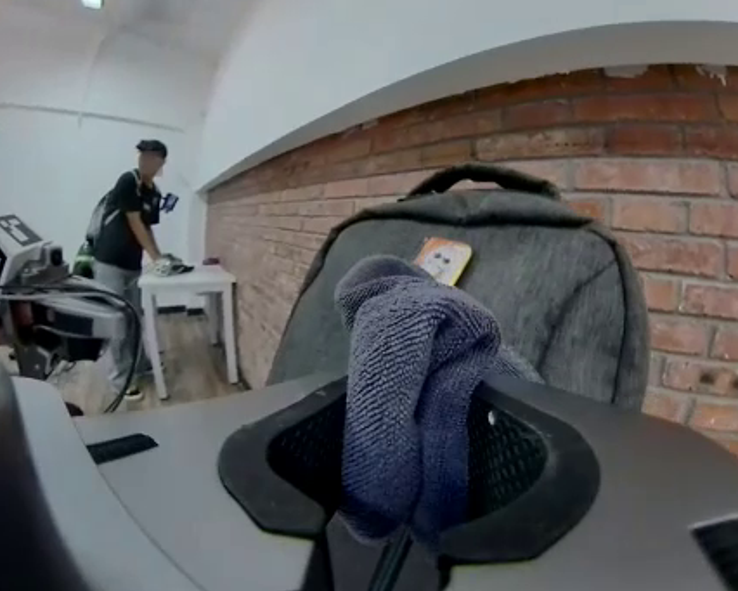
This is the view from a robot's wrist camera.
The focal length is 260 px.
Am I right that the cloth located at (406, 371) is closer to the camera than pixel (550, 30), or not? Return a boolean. True
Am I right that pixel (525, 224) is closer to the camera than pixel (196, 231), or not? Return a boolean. True
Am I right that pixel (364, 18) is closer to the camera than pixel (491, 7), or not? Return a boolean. False
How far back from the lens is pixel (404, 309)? 3.2 inches.
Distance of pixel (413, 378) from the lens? 3.0 inches.
